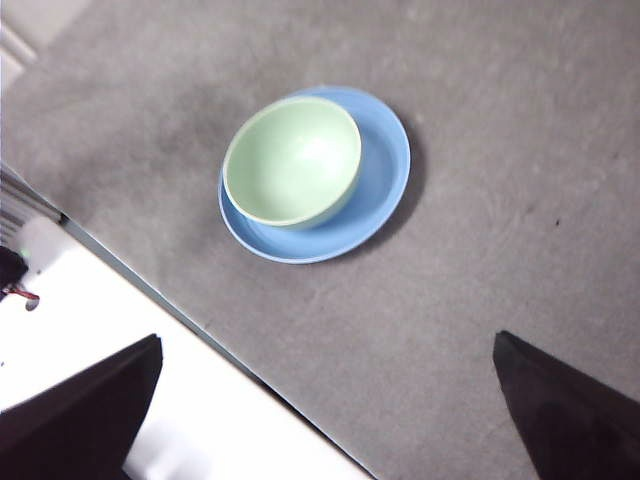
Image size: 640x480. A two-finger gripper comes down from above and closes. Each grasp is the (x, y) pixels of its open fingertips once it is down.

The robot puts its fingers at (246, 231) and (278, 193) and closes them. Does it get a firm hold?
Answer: Yes

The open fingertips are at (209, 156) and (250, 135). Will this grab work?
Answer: No

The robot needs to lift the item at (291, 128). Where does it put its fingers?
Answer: [[240, 229], [283, 190]]

